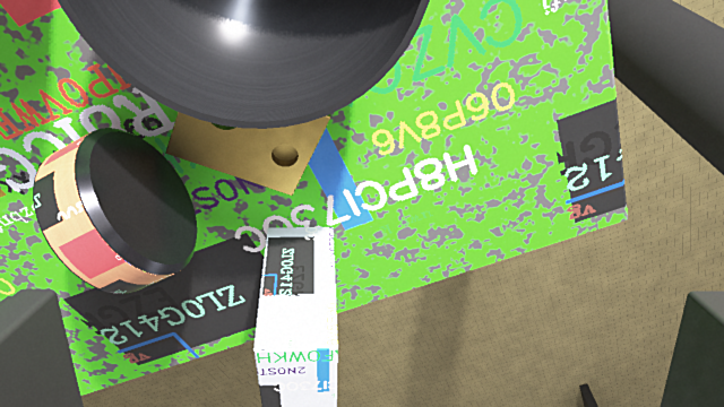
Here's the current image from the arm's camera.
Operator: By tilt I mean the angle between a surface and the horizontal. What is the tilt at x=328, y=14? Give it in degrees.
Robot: 47
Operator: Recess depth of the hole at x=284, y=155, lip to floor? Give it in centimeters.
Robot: 0.7
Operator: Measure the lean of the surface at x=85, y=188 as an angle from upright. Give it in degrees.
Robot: 28
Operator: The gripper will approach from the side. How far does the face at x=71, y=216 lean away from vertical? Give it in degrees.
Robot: 55
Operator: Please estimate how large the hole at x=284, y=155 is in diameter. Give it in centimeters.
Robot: 1.6
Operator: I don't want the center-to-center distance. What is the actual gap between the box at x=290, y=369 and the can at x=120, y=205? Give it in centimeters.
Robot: 4.2
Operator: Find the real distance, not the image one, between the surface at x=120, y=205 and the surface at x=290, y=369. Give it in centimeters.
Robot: 12.2
